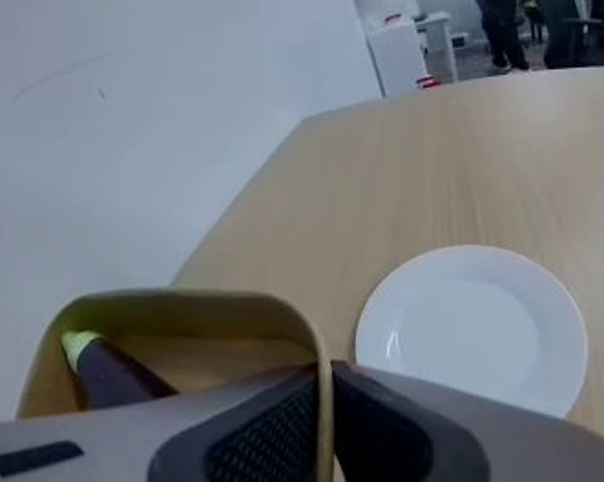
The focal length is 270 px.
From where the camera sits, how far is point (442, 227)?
253 mm

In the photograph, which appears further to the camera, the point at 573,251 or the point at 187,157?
the point at 187,157

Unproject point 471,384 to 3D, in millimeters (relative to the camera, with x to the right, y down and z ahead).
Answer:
(104, 92, 144)

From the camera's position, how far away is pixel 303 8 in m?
0.740

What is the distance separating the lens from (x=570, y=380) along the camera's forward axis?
117mm

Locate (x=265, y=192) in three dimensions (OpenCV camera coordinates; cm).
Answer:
(-6.3, -8.2, 46.7)

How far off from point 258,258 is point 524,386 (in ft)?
0.972

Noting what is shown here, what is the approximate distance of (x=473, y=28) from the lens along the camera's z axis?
119.88 inches

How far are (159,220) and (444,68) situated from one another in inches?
145.54

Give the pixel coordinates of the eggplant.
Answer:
(123, 377)

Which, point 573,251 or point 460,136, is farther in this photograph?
point 460,136

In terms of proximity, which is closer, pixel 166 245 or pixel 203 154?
pixel 166 245

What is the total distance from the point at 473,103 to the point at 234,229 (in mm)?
479

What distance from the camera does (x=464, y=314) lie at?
0.178m

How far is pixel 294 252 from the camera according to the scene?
32.3 cm

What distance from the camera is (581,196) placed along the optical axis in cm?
19.4

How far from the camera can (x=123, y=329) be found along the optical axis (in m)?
0.158

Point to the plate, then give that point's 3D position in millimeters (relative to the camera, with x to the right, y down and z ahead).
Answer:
(473, 325), at (119, 62, 169)

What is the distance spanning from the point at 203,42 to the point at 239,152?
219 millimetres
